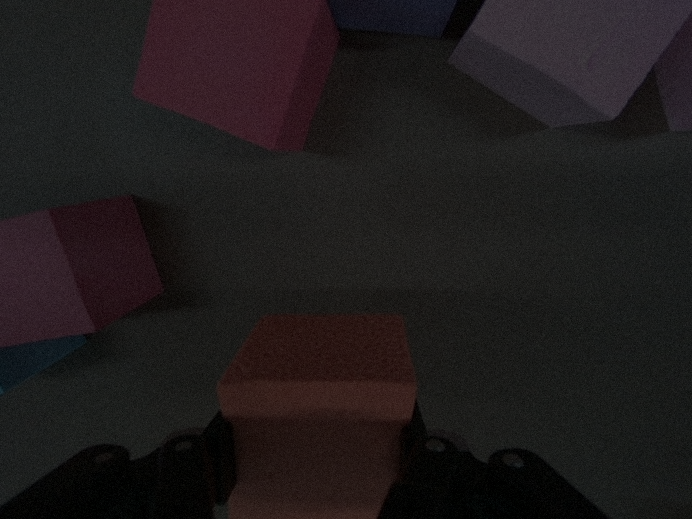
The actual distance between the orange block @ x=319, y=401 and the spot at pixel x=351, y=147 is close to 5 in.
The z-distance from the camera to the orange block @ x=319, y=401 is 5 in.
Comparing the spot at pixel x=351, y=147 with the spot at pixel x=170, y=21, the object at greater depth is the spot at pixel x=351, y=147.
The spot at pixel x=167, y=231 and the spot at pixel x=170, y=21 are 5 in apart.
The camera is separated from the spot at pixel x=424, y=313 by 9 in.
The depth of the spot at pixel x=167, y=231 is 10 in.
